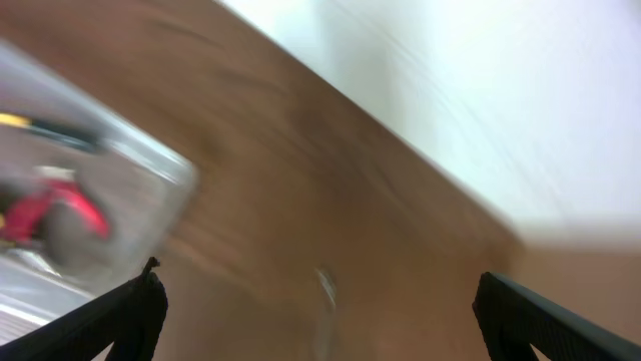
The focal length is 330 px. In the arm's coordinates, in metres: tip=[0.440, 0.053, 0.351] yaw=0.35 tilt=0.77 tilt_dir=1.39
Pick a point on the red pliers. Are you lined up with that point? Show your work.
Red pliers: pixel (27, 211)
Where the gripper would land, going straight down: (193, 260)
Error right in the image ≈ -0.177 m
Error up in the image ≈ 0.054 m
Image right, in the arm's axes = (cos(yaw), sin(yaw)) = (cos(0.35), sin(0.35)) = (0.939, 0.343)
Image up, in the arm's axes = (-sin(yaw), cos(yaw)) = (-0.343, 0.939)
Move = error right × image right + error up × image up = -0.177 × (0.939, 0.343) + 0.054 × (-0.343, 0.939) = (-0.185, -0.010) m
Target = tip + move = (0.440, 0.053) + (-0.185, -0.010) = (0.255, 0.043) m
Length of the move = √((-0.185)² + (-0.010)²) = 0.185 m
Lined up (within 0.02 m)? 0.185 ≥ 0.02, so no
